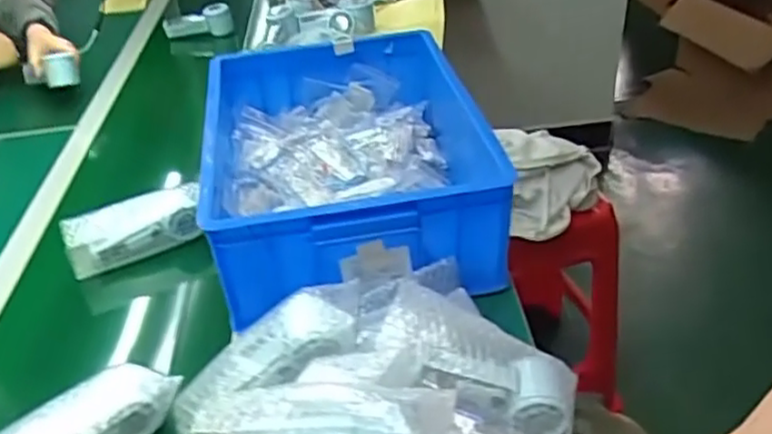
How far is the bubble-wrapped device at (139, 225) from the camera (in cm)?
95.8
